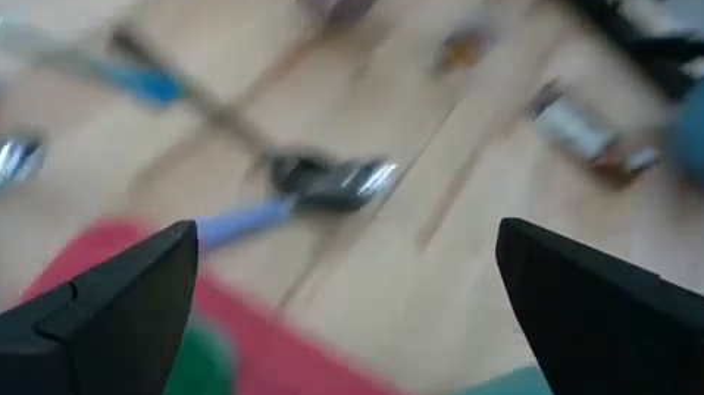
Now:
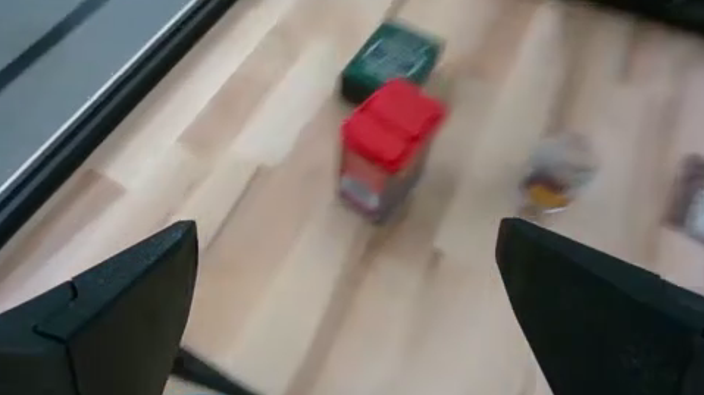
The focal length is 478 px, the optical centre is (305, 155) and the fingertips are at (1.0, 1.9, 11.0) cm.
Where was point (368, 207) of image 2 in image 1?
[326, 5]
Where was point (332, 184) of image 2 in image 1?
out of view
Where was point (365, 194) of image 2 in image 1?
out of view
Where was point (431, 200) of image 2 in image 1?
[370, 31]
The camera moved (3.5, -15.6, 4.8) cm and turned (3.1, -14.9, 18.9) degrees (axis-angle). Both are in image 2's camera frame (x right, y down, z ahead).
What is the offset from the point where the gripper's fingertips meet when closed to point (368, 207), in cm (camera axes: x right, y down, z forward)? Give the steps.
In image 1: (326, 5)
Lens distortion: small
Without the rotation = (326, 5) rotated by (-3.1, 14.9, -18.9) degrees = (404, 9)
Shift in y = 9 − 207 = -198 px
Pixels from centre = 9 − 155 = -146 px
Depth = (focal length × move down − pixels from centre × move ahead) / shift = (478 × (-15.6) − (-146) × 4.8) / (-198) = (-7456.8 − (-700.8)) / (-198) = -6756 / (-198) = 34.1 cm
Right of the camera = (x − centre x) × depth / focal length = (368 − 305) × 34.1 / 478 = 4.5 cm
Down from the camera = (y − centre y) × depth / focal length = (207 − 155) × 34.1 / 478 = 3.7 cm
Offset = (right, down, depth) − fingertips = (4.5, 3.7, 34.1) − (1.0, 1.9, 11.0) = (3.5, 1.8, 23.1) cm
Between the fingers? no
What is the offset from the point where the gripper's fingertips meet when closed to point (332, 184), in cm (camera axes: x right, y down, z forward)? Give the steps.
In image 1: out of view, so can't triangulate
Depth by eye ≈ 37.0 cm
Right of the camera = (x − centre x) × depth / focal length = (332 − 305) × 37.0 / 478 = 2.1 cm
Down from the camera = (y − centre y) × depth / focal length = (184 − 155) × 37.0 / 478 = 2.2 cm
Offset = (right, down, depth) − fingertips = (2.1, 2.2, 37.0) − (1.0, 1.9, 11.0) = (1.1, 0.3, 26.0) cm
Between the fingers? no
